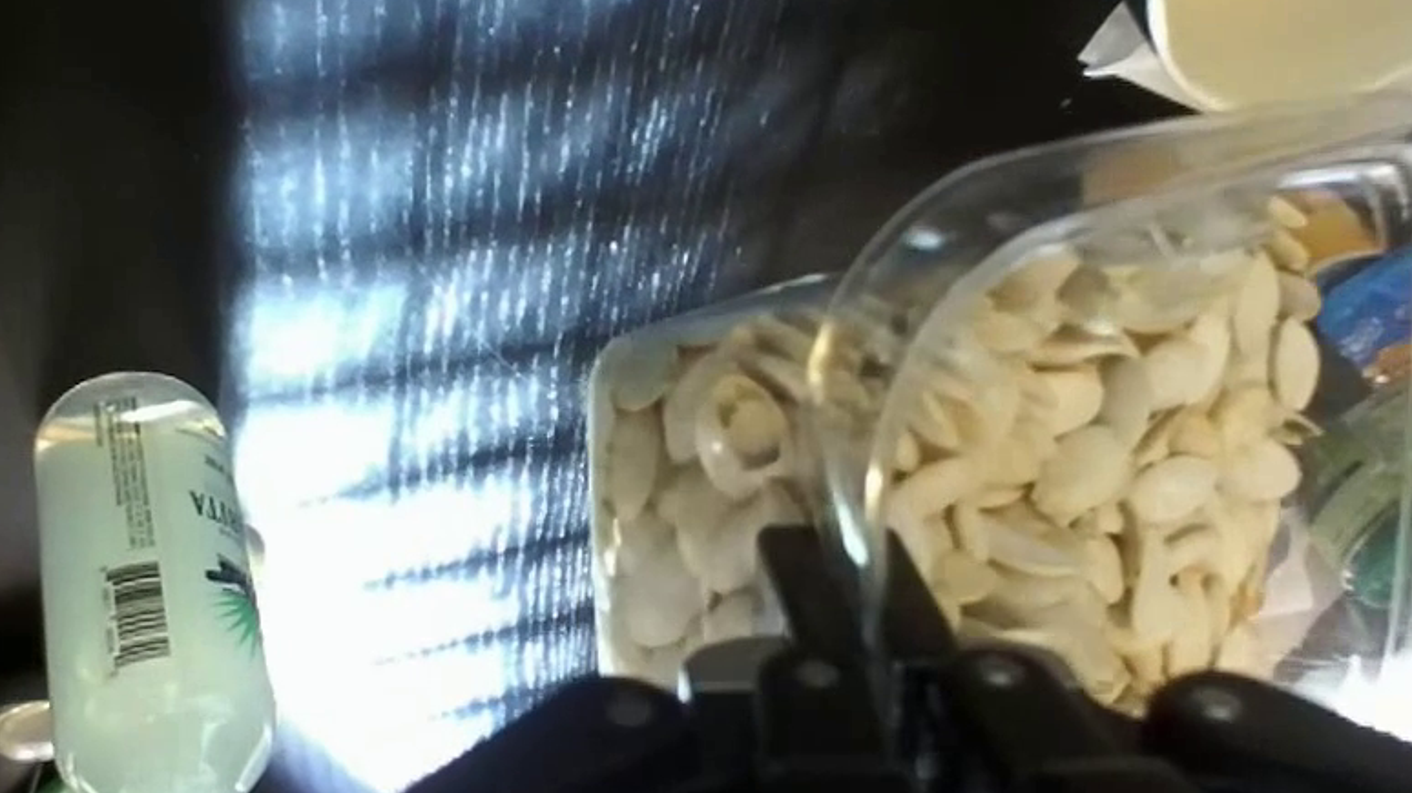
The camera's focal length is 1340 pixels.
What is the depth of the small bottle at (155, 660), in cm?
29.2
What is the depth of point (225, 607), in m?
0.312
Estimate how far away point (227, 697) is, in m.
0.300
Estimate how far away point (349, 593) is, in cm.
45.3
